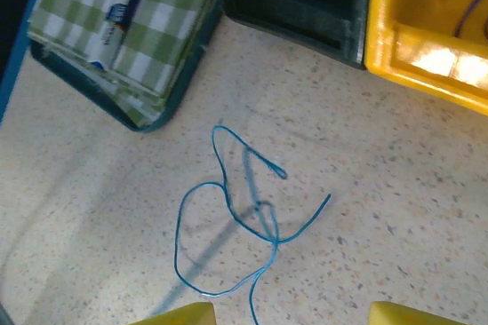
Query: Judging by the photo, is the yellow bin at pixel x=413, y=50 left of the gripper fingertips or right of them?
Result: right
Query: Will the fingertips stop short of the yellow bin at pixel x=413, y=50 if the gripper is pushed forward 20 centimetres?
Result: No
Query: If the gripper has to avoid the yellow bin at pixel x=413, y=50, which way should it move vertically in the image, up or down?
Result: down
